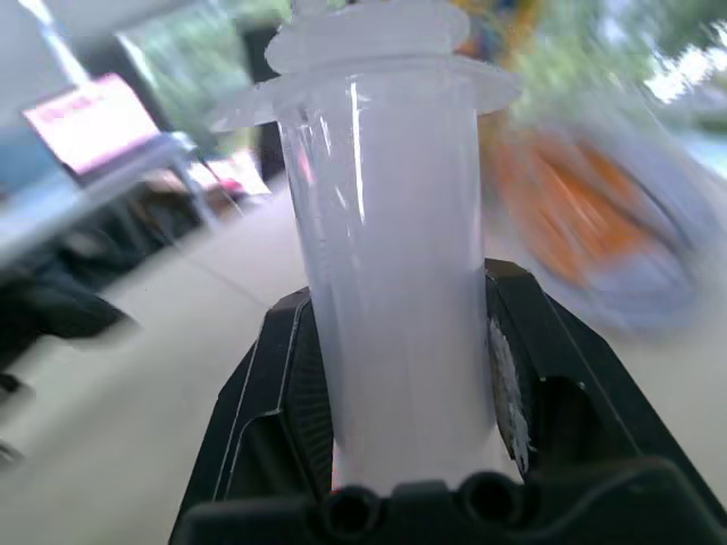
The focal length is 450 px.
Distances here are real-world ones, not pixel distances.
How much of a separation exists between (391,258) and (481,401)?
3.2 cm

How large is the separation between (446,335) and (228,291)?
442 millimetres

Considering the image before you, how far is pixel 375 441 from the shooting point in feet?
0.267

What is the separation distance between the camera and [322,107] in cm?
7.2

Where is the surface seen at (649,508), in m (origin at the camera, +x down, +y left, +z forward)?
(0.028, -0.034, 0.052)

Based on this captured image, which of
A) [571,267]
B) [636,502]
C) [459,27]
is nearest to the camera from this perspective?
[636,502]

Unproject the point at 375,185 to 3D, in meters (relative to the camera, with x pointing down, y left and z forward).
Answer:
(-0.014, -0.003, 0.074)

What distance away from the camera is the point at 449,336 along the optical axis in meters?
0.078

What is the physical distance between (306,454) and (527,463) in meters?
0.032

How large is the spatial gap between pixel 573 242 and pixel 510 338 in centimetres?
29.1

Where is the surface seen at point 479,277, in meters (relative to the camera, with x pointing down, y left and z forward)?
(0.001, -0.022, 0.080)

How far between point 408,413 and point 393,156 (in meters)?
0.045

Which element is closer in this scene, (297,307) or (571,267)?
(297,307)

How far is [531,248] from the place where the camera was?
333 millimetres

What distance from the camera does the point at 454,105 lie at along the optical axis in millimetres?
75

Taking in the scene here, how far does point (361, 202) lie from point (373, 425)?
4.0 cm

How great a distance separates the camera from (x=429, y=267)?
7.6cm

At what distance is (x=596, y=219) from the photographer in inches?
12.90

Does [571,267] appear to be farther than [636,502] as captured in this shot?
Yes

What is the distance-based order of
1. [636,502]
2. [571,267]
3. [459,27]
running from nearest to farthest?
[636,502] → [459,27] → [571,267]

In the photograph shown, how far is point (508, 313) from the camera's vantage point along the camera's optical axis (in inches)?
2.78

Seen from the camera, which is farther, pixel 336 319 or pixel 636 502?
pixel 336 319

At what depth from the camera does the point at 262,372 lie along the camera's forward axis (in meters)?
0.066
